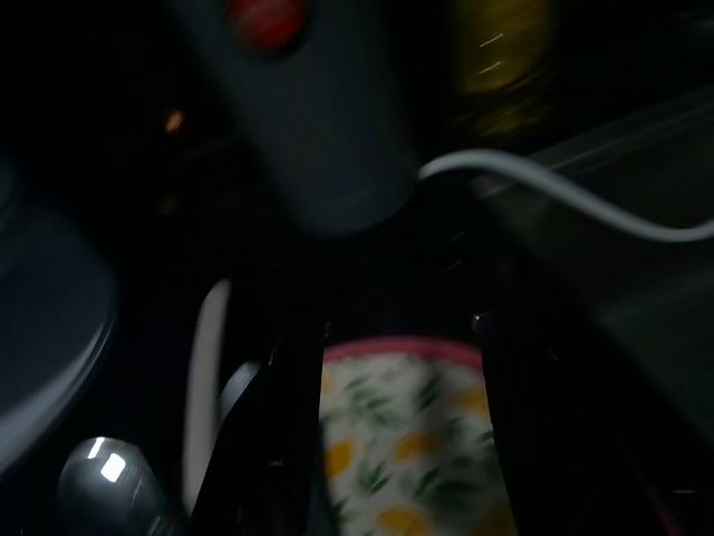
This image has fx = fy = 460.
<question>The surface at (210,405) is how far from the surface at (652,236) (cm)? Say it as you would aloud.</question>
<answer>Thirty-four centimetres.</answer>
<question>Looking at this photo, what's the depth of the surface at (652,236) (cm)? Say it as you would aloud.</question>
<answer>Thirty-four centimetres.</answer>
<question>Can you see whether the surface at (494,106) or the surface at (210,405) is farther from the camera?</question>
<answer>The surface at (494,106).</answer>
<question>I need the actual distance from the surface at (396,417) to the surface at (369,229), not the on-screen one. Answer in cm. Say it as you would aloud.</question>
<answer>Fifteen centimetres.</answer>
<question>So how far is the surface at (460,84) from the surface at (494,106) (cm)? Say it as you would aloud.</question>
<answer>Three centimetres.</answer>
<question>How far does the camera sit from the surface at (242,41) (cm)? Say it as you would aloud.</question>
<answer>Twenty-four centimetres.</answer>
